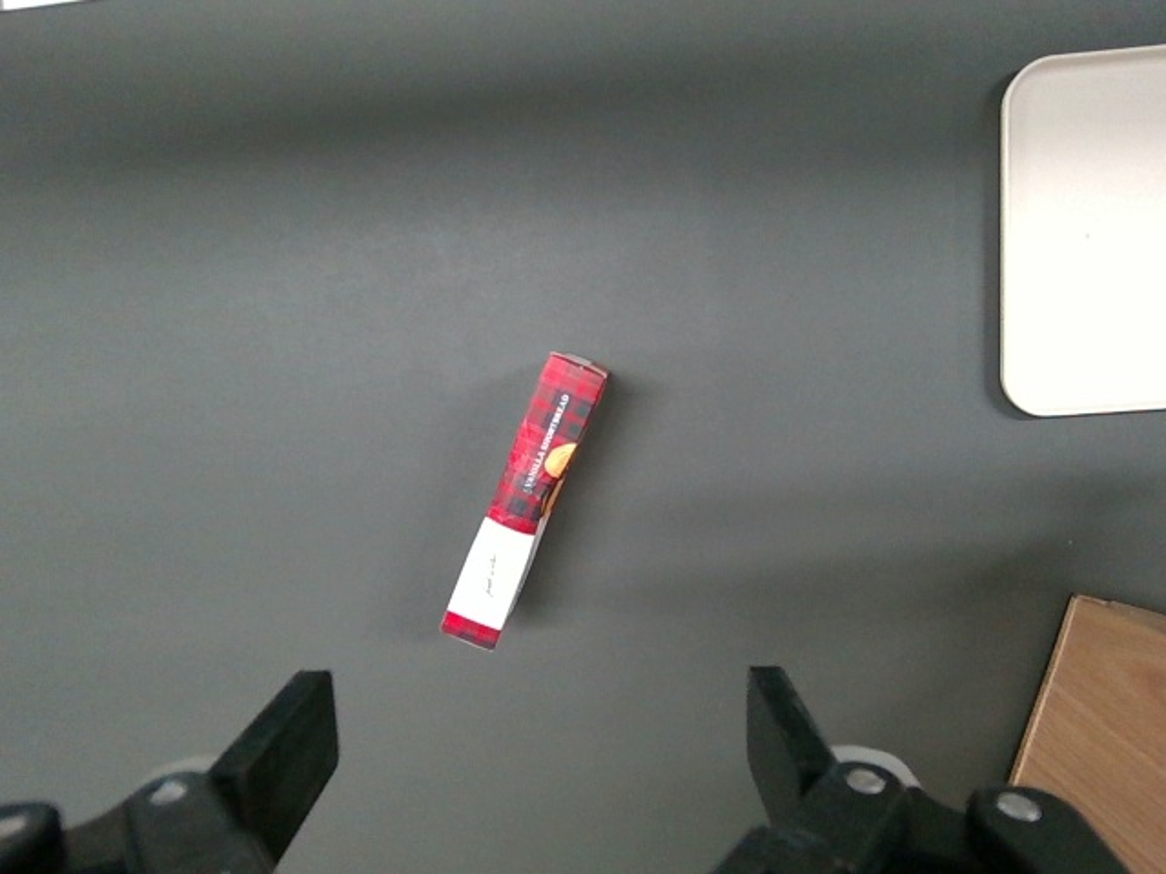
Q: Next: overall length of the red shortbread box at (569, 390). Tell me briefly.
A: Probably 21.8 cm.
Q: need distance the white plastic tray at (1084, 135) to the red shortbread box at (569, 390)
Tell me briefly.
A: Around 42.4 cm, point to point.
